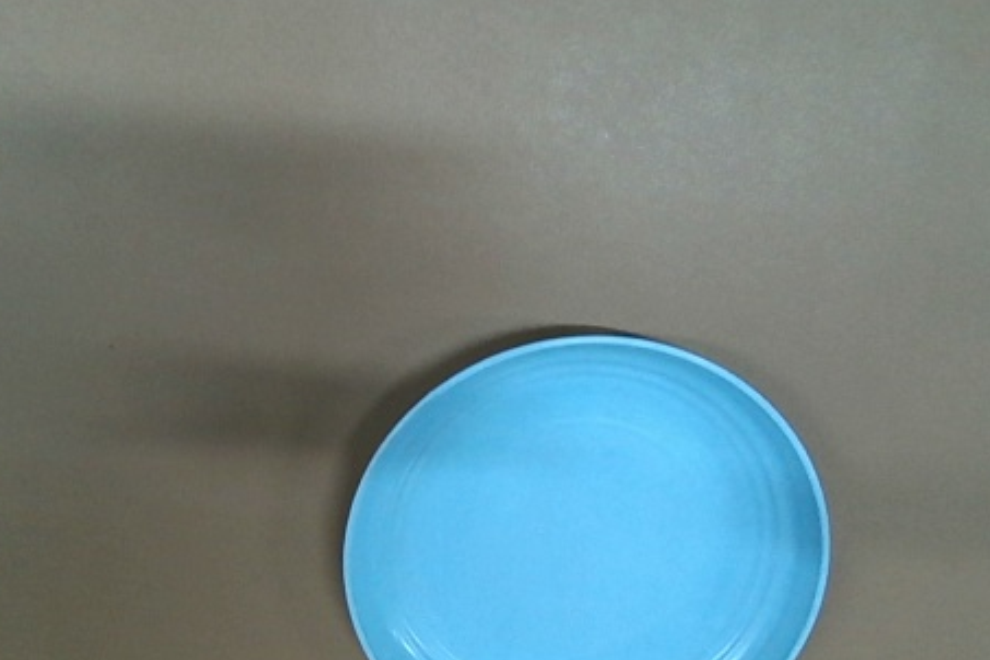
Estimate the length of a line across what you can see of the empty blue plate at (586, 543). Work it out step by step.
Physical span: about 19.5 cm
Edges: (363, 650), (807, 455)
Span in pixels = sqrt((807 - 363)^2 + (650 - 455)^2) = 485 px
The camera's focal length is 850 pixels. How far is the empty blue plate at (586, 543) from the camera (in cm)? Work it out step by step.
Depth = focal length * physical span / span in pixels = 850 * 19.5 / 485 = 34.2 cm
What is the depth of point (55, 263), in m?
0.331
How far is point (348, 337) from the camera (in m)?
0.339
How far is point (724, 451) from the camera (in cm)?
34.6
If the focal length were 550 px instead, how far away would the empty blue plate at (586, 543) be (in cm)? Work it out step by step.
Depth = focal length * physical span / span in pixels = 550 * 19.5 / 485 = 22.1 cm
